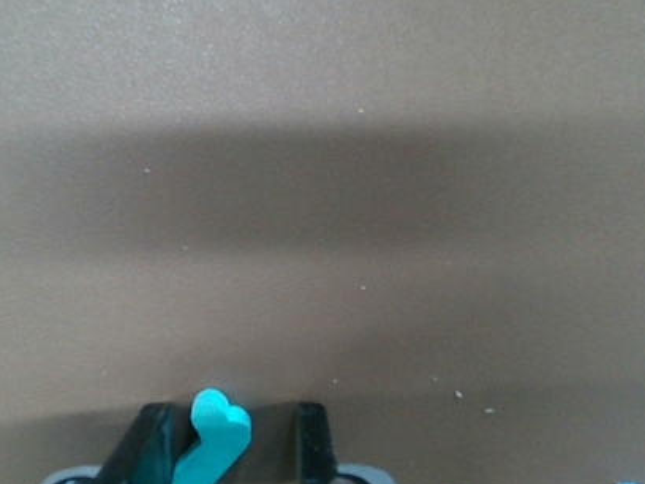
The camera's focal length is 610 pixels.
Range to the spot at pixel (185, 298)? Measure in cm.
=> The camera is 15.0 cm from the spot at pixel (185, 298).
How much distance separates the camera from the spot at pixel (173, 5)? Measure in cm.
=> 13.5 cm from the camera.
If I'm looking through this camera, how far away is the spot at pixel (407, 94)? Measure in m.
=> The spot at pixel (407, 94) sits about 0.145 m away.
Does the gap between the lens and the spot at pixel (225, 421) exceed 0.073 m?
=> yes
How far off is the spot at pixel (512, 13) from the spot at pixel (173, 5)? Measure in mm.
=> Around 79 mm.
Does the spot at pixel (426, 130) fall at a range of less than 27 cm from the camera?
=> yes
